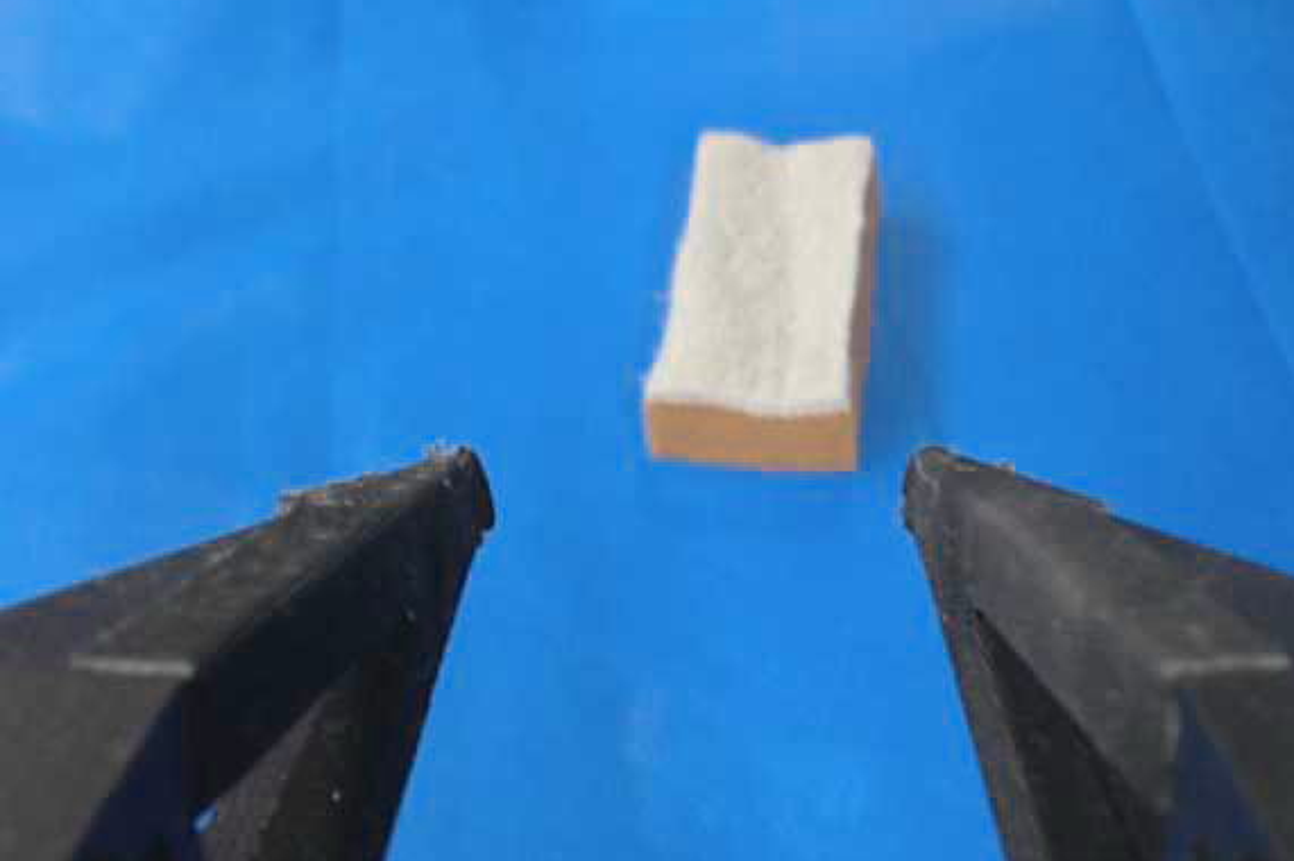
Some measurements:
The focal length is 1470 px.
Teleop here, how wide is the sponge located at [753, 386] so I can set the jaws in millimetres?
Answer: 55 mm
